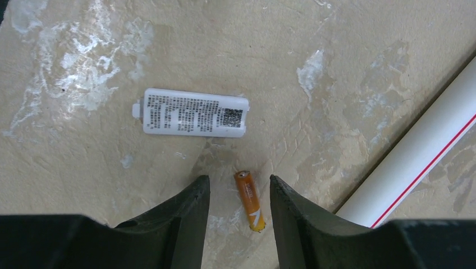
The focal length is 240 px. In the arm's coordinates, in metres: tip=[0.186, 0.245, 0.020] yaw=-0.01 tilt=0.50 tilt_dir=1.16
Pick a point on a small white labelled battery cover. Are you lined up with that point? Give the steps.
Small white labelled battery cover: at (175, 112)
Where the gripper would land: (238, 178)
Gap right in the picture ≈ -0.033 m
Gap up in the picture ≈ 0.044 m
Picture right, in the arm's axes = (cos(yaw), sin(yaw)) = (cos(-0.01), sin(-0.01)) = (1.000, -0.010)
Picture up, in the arm's axes = (-sin(yaw), cos(yaw)) = (0.010, 1.000)
Move = gap right · picture right + gap up · picture up = -0.033 · (1.000, -0.010) + 0.044 · (0.010, 1.000) = (-0.033, 0.044) m
Goal = tip + move = (0.186, 0.245) + (-0.033, 0.044) = (0.153, 0.289) m
Length of the move = √((-0.033)² + 0.044²) = 0.055 m
Lined up (within 0.02 m)? 0.055 ≥ 0.02, so no
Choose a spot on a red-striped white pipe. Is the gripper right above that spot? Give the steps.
Red-striped white pipe: at (447, 120)
Where the gripper would land: (238, 178)
Gap right in the picture ≈ 0.128 m
Gap up in the picture ≈ 0.034 m
Picture right, in the arm's axes = (cos(yaw), sin(yaw)) = (cos(-0.01), sin(-0.01)) = (1.000, -0.010)
Picture up, in the arm's axes = (-sin(yaw), cos(yaw)) = (0.010, 1.000)
Move = gap right · picture right + gap up · picture up = 0.128 · (1.000, -0.010) + 0.034 · (0.010, 1.000) = (0.128, 0.033) m
Goal = tip + move = (0.186, 0.245) + (0.128, 0.033) = (0.314, 0.278) m
Length of the move = √(0.128² + 0.033²) = 0.132 m
Lined up (within 0.02 m)? 0.132 ≥ 0.02, so no
